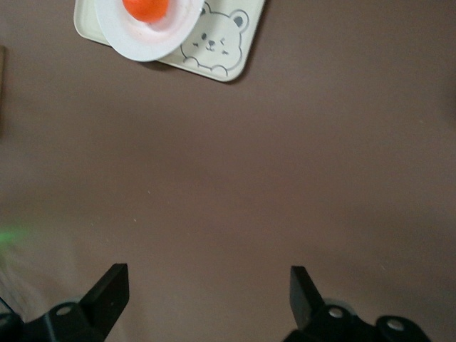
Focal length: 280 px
1. Tell me whether the jaws would still fall short of the tray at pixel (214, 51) once pushed 66 cm along their axis. (Y/N)
N
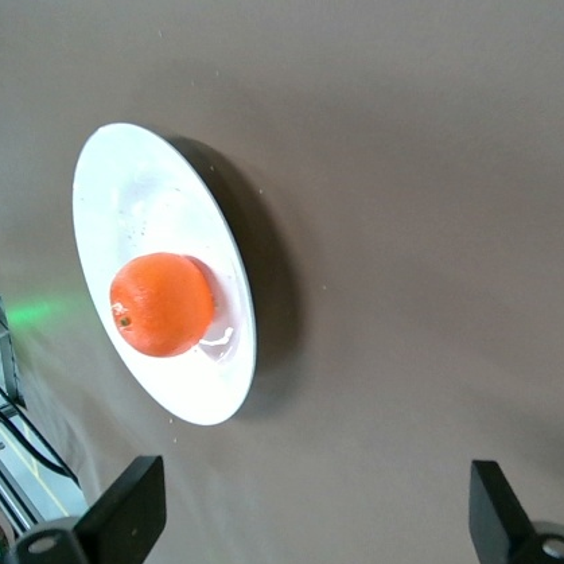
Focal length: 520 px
2. Tell me whether the jaws would still fall short of the orange once pushed 9 cm along their axis. (Y/N)
Y
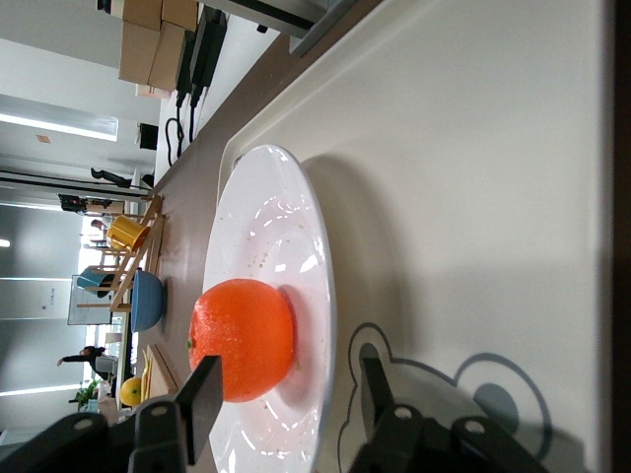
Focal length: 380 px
3. Tell me whether the jaws would still fall short of the plate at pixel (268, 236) once pushed 15 cm along their axis. (Y/N)
N
